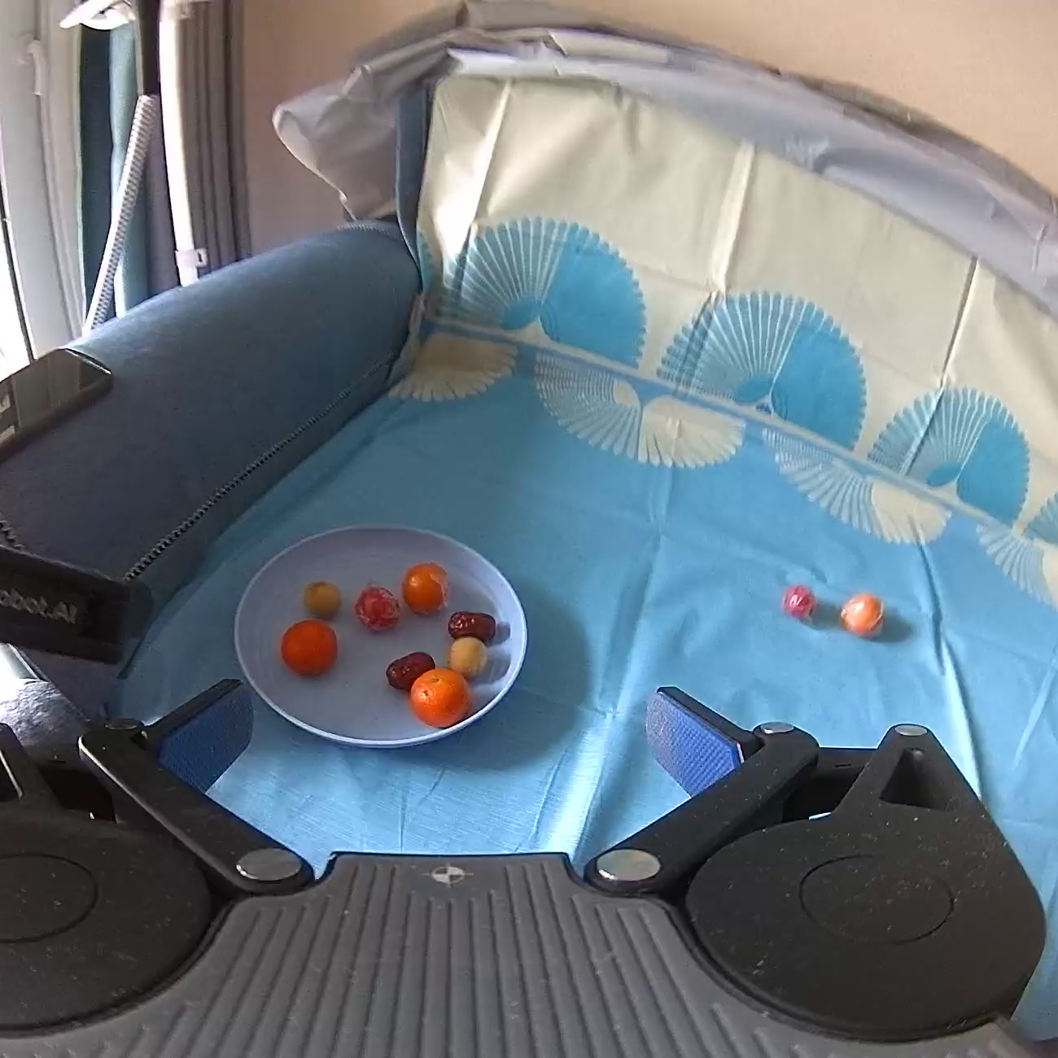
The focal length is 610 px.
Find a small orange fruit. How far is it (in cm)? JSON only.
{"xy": [308, 648], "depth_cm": 38.8}
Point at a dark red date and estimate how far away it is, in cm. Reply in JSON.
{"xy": [466, 622], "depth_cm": 42.8}
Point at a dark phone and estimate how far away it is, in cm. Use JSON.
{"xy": [64, 380], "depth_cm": 36.1}
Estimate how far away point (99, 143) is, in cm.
70.3
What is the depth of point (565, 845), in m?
0.317
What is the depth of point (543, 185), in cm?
64.6
